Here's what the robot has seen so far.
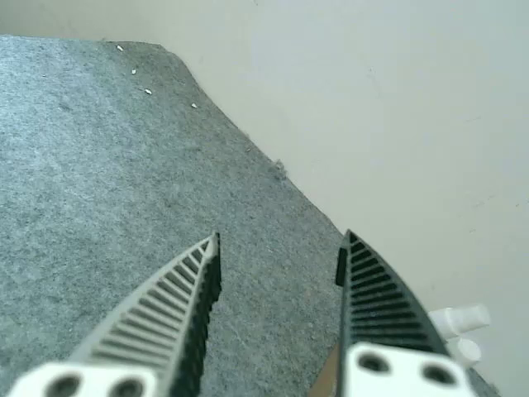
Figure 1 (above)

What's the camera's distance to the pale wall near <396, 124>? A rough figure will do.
around 19 inches

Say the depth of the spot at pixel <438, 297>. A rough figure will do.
around 19 inches

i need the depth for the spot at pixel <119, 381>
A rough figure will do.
around 3 inches

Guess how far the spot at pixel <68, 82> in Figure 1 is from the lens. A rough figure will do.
around 15 inches

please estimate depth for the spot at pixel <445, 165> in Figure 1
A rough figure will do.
around 18 inches

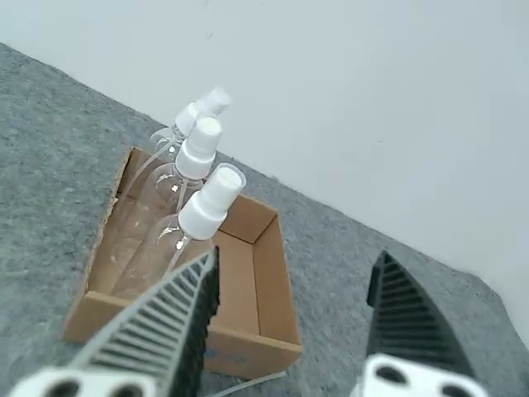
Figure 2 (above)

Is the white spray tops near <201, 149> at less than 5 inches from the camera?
no

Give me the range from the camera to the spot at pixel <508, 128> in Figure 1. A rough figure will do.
around 16 inches

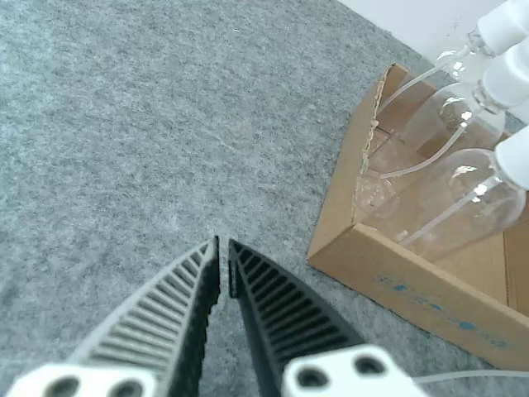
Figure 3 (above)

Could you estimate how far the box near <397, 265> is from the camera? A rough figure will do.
around 7 inches

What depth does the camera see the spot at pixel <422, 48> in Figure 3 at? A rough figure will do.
around 16 inches

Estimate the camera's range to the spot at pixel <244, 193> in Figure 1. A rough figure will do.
around 16 inches

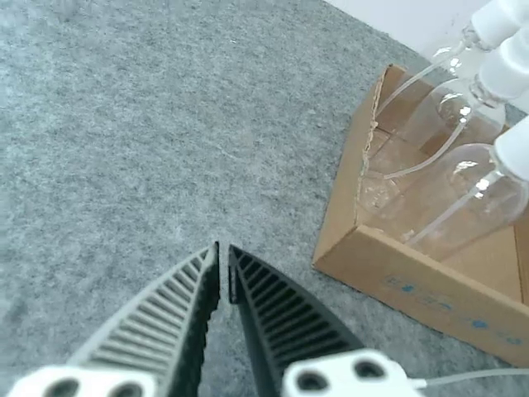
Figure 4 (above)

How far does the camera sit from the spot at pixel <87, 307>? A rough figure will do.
around 7 inches

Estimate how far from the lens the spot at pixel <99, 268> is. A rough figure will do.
around 7 inches

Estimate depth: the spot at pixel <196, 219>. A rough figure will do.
around 8 inches

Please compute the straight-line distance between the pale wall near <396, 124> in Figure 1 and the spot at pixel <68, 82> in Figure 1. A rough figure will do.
around 15 inches

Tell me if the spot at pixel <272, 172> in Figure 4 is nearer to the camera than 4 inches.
no

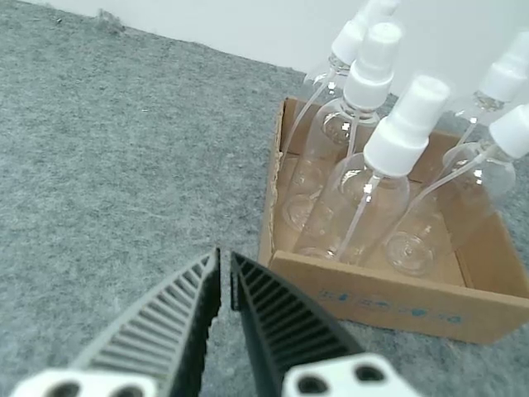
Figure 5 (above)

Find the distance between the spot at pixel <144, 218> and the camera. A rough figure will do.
around 9 inches

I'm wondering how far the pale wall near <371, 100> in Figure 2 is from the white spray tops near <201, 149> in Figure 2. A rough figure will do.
around 13 inches

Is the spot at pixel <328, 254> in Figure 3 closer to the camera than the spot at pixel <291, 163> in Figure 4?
yes

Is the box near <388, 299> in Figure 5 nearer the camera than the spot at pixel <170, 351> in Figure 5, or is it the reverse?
the spot at pixel <170, 351> in Figure 5

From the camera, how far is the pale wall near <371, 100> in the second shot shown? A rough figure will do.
around 19 inches

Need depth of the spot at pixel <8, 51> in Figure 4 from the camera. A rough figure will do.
around 9 inches

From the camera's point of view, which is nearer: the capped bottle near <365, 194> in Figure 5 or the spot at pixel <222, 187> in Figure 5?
the capped bottle near <365, 194> in Figure 5

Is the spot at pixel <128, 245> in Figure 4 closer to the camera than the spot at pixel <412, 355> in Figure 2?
no

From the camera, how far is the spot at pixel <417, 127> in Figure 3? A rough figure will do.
around 9 inches

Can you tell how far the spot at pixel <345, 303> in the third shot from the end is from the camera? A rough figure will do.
around 8 inches

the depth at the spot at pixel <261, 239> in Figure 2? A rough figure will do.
around 15 inches

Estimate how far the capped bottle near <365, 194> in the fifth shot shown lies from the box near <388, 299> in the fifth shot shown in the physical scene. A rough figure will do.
around 2 inches

